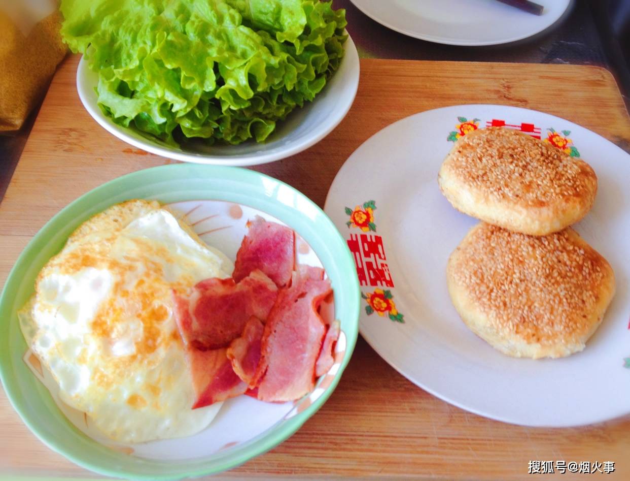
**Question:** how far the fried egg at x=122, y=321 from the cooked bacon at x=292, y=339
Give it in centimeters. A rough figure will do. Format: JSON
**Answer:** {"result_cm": 9}

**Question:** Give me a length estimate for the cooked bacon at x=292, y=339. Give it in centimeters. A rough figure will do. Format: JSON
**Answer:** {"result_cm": 7}

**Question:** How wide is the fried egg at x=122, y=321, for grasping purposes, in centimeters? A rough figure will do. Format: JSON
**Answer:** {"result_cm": 12}

